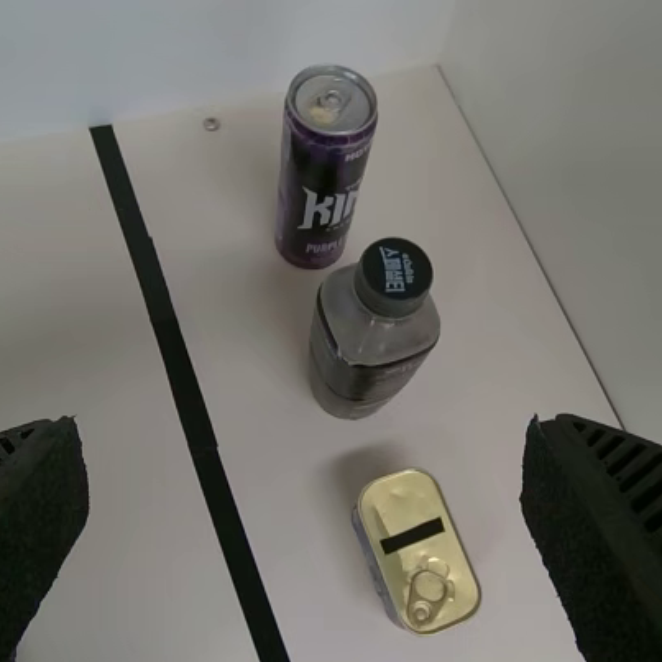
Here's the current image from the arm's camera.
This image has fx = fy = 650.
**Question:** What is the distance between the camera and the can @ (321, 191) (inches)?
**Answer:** 16.6 inches.

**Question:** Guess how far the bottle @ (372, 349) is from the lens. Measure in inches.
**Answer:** 14.3 inches.

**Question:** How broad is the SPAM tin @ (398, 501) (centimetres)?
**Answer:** 5.9 centimetres.

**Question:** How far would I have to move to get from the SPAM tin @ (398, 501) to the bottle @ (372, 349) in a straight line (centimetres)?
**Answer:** 11.0 centimetres.

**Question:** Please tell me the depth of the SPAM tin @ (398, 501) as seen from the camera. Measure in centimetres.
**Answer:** 41.6 centimetres.

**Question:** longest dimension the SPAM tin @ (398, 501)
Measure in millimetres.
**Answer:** 99 millimetres.

